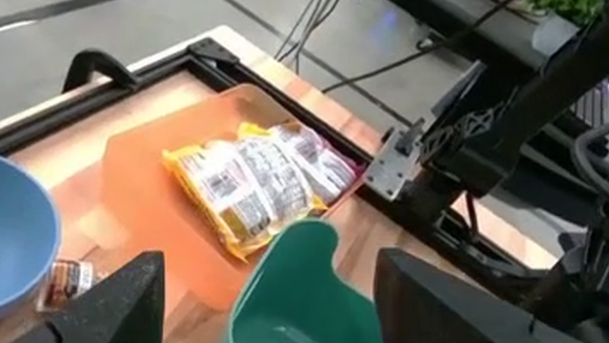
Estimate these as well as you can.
Compute the depth of the spot at [484, 321] in camera coordinates. Measure in cm.
The camera is separated from the spot at [484, 321] by 7.8 centimeters.

Do you think the spot at [79, 174] or the spot at [337, 40] is closer to the camera?
Weighing the spot at [79, 174] against the spot at [337, 40] for camera distance, the nearer is the spot at [79, 174].

Say whether the spot at [398, 84] is located less than 500 centimeters from the camera that shot this.
Yes.

Which one is closer up, the spot at [72, 198] or the spot at [203, 66]?
Depth-wise, of the spot at [72, 198] and the spot at [203, 66], the nearer is the spot at [72, 198].

The spot at [398, 84] is how far from the spot at [337, 40]? Measure in cm.
The straight-line distance between the spot at [337, 40] and the spot at [398, 84] is 43.7 centimeters.

The spot at [79, 174] from the spot at [72, 198], distance? Measure in cm.
From the spot at [79, 174] to the spot at [72, 198] it is 3.4 centimeters.

